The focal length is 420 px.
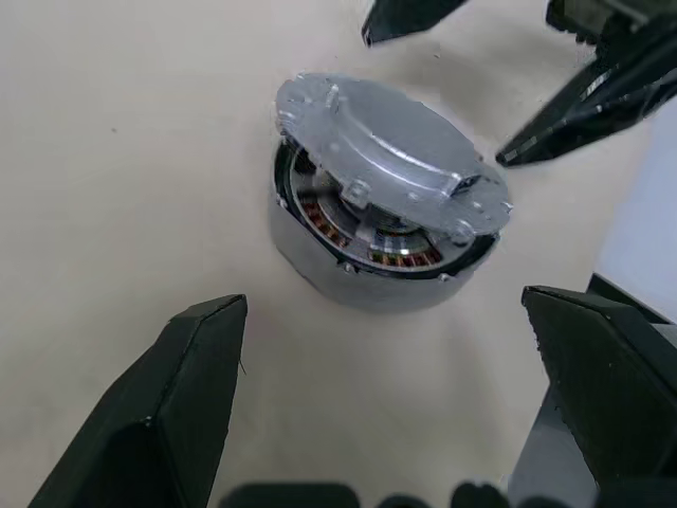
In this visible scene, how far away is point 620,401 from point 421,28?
153 millimetres

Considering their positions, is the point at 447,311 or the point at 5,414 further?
the point at 447,311

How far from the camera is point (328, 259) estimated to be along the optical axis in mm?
134

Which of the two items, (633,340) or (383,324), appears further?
(383,324)

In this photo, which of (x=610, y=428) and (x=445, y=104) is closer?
(x=610, y=428)

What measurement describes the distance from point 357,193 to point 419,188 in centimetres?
2.1

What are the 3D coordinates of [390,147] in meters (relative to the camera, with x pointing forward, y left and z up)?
(0.126, -0.016, 0.033)

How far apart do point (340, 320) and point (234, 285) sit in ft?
0.128

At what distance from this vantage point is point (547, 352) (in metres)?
0.092

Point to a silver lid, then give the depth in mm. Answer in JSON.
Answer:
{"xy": [391, 159], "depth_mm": 126}

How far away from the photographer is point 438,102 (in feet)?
0.737

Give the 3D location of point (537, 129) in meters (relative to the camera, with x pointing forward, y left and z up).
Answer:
(0.122, -0.058, 0.038)

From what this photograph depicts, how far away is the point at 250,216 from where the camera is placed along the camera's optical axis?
0.162m

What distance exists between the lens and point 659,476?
6.2cm

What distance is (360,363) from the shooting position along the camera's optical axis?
5.57 inches

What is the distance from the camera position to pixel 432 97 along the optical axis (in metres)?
0.226

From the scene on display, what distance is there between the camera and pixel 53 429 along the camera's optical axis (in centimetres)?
11.0

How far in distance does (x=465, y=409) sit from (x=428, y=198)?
73 millimetres
